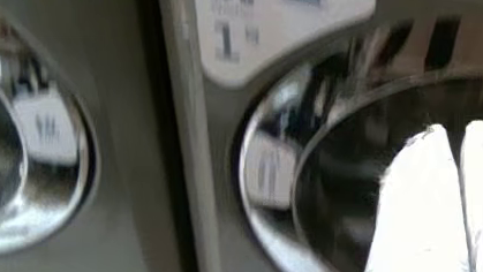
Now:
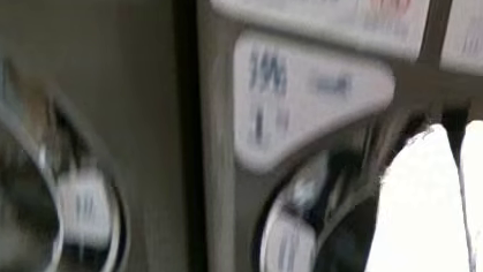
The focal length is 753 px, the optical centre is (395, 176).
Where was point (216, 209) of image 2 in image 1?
[188, 123]
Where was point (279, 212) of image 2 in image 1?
[257, 129]
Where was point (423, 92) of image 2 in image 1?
[408, 3]
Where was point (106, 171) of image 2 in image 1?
[65, 88]
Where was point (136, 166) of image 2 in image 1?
[97, 82]
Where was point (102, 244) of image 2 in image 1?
[71, 162]
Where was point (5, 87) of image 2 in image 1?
out of view
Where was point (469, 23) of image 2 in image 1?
out of view
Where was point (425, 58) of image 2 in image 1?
out of view
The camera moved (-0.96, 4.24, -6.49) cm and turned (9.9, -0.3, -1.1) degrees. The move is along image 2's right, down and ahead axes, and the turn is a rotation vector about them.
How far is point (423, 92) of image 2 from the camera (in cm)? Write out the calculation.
Same point in image 1: (408, 3)
Lens distortion: small
With the camera's turn undone = (408, 3) rotated by (-9.9, 0.3, 1.1) degrees = (414, 136)
Parallax in y = 136 - 92 = 44 px
Pixels from centre = 136 - 176 = -40 px
Depth = (focal length × move down - pixels from centre × move ahead) / parallax = (753 × 4.24 - (-40) × (-6.49)) / 44 = (3192.72 - 259.6) / 44 = 2933.12 / 44 = 66.7 cm
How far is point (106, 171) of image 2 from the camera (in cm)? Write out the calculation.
Same point in image 1: (65, 88)
Lens distortion: small
With the camera's turn undone = (65, 88) rotated by (-9.9, 0.3, 1.1) degrees = (72, 212)
Parallax in y = 212 - 171 = 41 px
Pixels from centre = 212 - 176 = 36 px
Depth = (focal length × move down - pixels from centre × move ahead) / parallax = (753 × 4.24 - 36 × (-6.49)) / 41 = (3192.72 - (-233.64)) / 41 = 3426.36 / 41 = 83.6 cm
